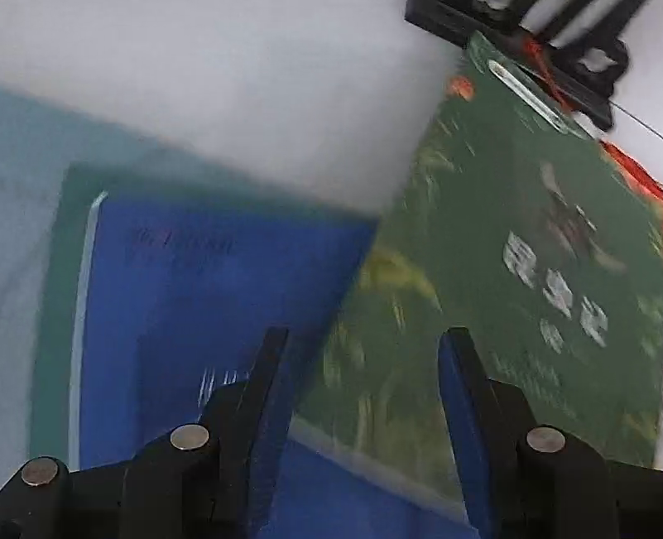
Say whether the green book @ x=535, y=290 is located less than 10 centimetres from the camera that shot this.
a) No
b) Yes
a
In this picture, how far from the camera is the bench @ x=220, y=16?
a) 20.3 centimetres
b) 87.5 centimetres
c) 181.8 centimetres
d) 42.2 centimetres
a
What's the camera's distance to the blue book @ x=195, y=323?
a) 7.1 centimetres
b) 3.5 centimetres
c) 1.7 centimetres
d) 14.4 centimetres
d
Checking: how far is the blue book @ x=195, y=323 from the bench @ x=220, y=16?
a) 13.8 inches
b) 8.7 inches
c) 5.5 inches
c
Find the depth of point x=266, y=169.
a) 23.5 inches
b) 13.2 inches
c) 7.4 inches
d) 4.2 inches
c
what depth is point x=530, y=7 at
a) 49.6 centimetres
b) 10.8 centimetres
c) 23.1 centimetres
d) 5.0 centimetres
c
